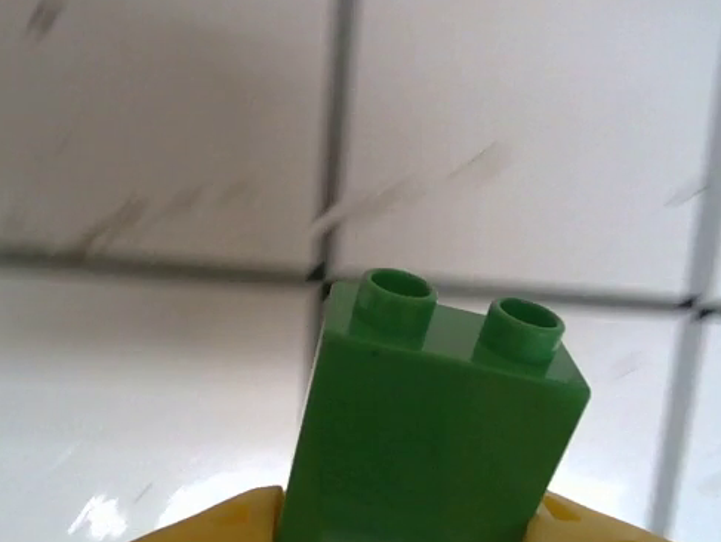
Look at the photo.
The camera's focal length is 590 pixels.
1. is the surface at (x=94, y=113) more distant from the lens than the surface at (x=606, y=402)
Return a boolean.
false
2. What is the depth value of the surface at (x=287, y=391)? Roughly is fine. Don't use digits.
six inches
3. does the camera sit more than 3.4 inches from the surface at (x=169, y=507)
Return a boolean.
true
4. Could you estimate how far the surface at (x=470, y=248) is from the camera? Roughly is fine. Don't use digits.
six inches
